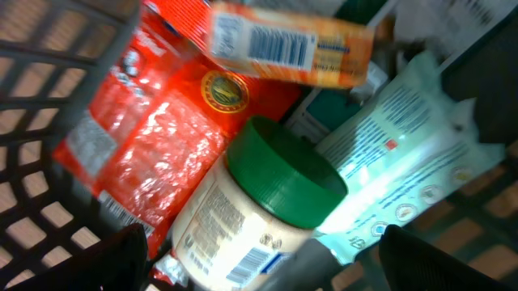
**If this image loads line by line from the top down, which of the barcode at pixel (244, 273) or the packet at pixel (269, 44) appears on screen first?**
The packet.

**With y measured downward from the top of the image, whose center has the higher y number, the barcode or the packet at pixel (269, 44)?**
The barcode.

